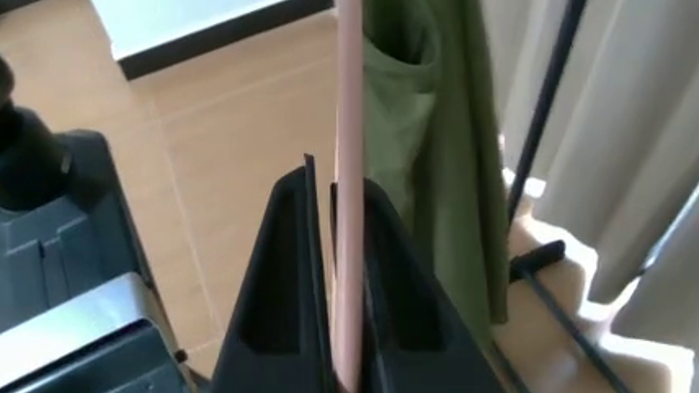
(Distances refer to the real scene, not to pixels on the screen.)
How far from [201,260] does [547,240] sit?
837 mm

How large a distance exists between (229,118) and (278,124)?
0.171m

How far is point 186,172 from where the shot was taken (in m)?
1.542

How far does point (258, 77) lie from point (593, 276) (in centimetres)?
116.3

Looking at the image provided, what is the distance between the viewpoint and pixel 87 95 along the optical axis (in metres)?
1.822

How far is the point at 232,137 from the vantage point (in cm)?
160.7

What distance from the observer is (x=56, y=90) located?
186.8 cm

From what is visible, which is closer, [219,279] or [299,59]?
[219,279]

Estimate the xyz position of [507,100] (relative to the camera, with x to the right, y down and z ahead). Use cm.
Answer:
(34.8, -21.5, 123.3)

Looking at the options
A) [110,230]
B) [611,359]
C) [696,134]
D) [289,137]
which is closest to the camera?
[110,230]

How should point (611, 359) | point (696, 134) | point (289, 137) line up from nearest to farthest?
1. point (696, 134)
2. point (611, 359)
3. point (289, 137)

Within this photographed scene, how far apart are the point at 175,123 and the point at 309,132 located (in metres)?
0.460

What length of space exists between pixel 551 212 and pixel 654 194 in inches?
10.93

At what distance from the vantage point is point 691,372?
40.59 inches

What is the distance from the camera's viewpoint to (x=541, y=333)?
3.727ft

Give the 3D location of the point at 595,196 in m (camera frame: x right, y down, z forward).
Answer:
(0.463, 0.001, 1.061)

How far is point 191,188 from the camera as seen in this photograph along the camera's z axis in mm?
1498

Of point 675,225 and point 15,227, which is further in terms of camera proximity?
point 675,225

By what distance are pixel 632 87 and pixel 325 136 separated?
0.875 m

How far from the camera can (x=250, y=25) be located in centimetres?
191.7

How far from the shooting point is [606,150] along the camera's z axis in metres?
0.967

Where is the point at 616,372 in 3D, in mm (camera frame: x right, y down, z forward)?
(511, 341, 1068)

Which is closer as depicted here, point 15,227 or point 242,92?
point 15,227
